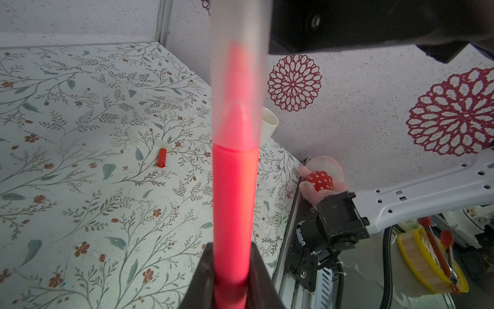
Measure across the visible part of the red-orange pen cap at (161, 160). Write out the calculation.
True size ≈ 4.0 cm
Edges: (160, 167), (163, 148)
Apparent size = sqrt((163 - 160)^2 + (167 - 148)^2) = 19 px
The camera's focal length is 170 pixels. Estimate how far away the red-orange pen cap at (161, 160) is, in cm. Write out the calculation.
Depth = focal length * true size / apparent size = 170 * 4.0 / 19 = 35.8 cm
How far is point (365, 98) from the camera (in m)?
0.50
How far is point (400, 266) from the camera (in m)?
0.53
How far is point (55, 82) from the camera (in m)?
0.37
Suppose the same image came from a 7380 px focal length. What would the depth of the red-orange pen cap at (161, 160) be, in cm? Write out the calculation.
Depth = focal length * true size / apparent size = 7380 * 4.0 / 19 = 1553.7 cm
